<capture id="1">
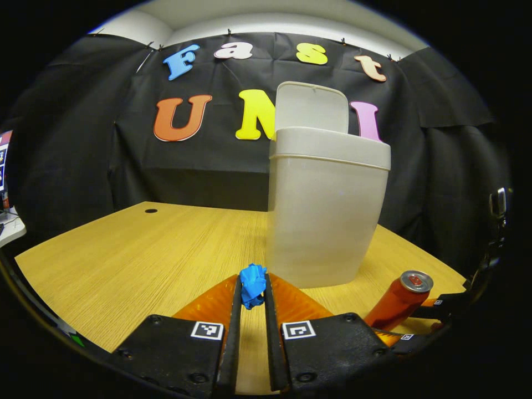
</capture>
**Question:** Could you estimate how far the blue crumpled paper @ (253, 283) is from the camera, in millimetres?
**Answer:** 118 mm

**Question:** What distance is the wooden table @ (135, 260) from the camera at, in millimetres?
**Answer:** 260 mm

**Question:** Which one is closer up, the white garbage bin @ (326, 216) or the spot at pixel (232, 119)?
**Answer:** the white garbage bin @ (326, 216)

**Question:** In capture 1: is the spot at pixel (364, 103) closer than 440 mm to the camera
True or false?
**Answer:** false

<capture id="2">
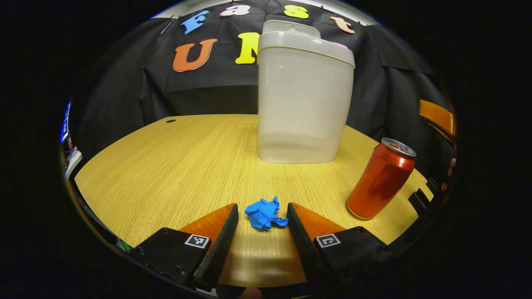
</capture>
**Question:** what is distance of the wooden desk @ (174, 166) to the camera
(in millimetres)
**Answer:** 211 mm

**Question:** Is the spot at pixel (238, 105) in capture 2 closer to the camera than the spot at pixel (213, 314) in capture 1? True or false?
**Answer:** false

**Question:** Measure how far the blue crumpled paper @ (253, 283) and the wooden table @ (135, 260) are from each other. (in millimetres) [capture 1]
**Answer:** 293 mm

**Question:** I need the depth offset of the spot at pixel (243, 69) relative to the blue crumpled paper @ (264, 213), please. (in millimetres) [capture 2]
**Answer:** 411 mm

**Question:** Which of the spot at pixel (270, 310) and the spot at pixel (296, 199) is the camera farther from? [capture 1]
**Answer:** the spot at pixel (296, 199)

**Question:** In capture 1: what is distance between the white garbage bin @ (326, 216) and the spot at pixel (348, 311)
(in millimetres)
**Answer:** 174 mm

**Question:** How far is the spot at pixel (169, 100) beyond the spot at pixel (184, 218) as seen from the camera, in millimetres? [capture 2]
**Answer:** 451 mm

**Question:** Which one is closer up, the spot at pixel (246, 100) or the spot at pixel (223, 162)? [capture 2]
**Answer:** the spot at pixel (223, 162)

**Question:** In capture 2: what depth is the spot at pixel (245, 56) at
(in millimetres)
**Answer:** 502 mm

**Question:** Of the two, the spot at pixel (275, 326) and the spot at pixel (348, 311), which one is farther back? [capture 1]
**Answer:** the spot at pixel (348, 311)

